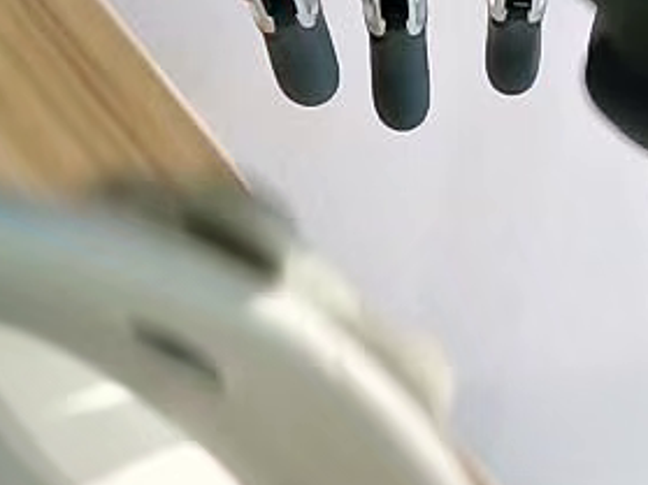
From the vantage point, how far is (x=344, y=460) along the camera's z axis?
0.093m

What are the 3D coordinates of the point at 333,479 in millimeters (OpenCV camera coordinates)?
(2, 32, 98)

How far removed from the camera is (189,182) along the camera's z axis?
0.502 feet

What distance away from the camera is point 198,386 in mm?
92

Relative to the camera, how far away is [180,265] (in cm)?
7.3

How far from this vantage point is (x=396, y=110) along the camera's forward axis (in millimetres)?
152

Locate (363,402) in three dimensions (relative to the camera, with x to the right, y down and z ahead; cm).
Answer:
(0.5, 1.8, 8.1)

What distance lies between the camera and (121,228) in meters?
0.076

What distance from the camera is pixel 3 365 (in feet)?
0.385

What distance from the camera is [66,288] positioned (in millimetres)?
79

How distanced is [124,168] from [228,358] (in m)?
0.081

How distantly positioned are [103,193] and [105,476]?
0.057m

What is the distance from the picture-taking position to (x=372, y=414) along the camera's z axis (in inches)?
3.25

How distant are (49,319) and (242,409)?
0.99 inches

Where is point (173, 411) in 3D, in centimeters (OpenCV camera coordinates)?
(-2.0, 2.3, 10.4)
